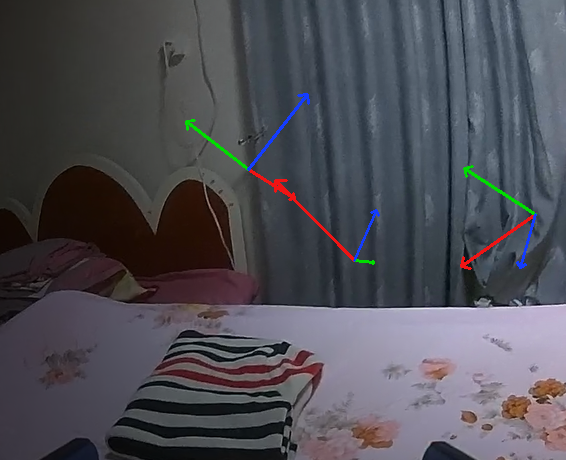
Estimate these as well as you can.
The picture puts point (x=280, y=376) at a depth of 2.0 feet.
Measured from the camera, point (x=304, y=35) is 5.9 feet away.
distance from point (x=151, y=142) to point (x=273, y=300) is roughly 2.8 feet
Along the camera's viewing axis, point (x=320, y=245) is 6.4 feet out.
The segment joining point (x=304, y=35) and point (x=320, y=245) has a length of 2.7 feet.
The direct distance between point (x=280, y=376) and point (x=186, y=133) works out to 5.2 feet.
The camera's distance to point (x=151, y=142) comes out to 6.8 feet.
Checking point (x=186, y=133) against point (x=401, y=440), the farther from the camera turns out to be point (x=186, y=133).
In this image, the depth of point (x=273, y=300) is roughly 6.6 feet.
